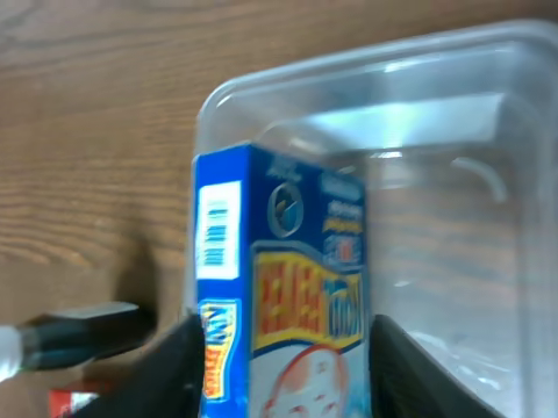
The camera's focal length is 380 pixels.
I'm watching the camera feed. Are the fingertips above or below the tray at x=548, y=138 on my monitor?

Below.

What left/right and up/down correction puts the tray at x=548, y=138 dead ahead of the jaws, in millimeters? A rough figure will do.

Right by 127 mm; up by 26 mm.

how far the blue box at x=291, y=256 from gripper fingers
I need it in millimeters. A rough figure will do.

61 mm.

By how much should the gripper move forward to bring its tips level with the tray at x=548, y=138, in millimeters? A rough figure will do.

110 mm.

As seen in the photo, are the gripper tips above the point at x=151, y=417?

Yes.

